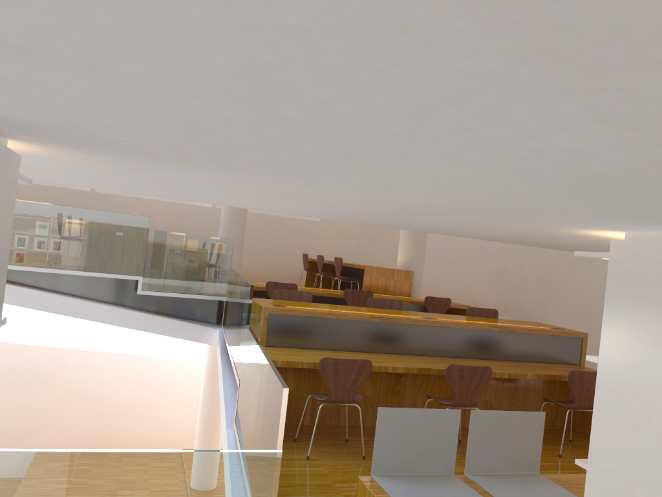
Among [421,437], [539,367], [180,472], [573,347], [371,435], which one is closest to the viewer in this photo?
[180,472]

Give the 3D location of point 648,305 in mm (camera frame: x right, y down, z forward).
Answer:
(895, 159, 1616)

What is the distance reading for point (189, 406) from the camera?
11.1m

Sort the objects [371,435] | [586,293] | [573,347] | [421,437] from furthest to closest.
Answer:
[586,293], [573,347], [371,435], [421,437]

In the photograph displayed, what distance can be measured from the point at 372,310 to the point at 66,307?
386 cm

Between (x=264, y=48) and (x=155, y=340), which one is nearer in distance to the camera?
(x=264, y=48)

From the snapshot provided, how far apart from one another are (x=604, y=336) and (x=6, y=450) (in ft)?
7.23

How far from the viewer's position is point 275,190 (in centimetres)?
169

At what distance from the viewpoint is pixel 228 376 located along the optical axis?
5760mm

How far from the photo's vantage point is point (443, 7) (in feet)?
1.27

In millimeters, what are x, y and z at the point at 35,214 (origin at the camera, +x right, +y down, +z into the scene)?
(-3462, -398, 6725)

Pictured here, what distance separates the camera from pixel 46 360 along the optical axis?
1030 centimetres

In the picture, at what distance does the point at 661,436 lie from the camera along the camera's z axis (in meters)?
1.53

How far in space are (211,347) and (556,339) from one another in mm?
5719

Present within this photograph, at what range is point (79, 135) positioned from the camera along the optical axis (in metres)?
1.09

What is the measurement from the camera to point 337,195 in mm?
1639

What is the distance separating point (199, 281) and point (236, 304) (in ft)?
6.48

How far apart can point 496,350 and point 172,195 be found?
3795mm

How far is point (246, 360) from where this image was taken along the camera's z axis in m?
4.20

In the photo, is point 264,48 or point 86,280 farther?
point 86,280

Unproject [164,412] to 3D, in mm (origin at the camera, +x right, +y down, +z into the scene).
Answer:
(-3174, 3125, 10932)

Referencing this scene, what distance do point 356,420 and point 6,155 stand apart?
4.06 meters

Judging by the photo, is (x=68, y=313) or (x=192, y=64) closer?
(x=192, y=64)
